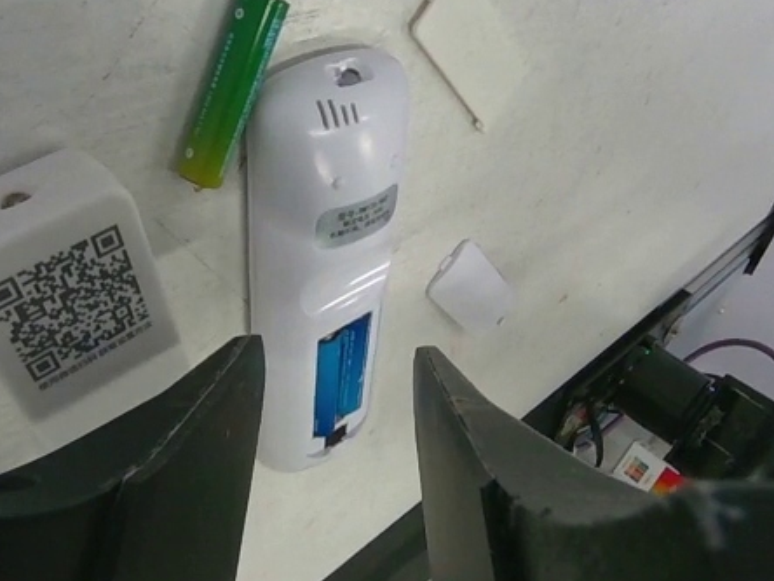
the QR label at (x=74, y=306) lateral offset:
left 1.9 inches
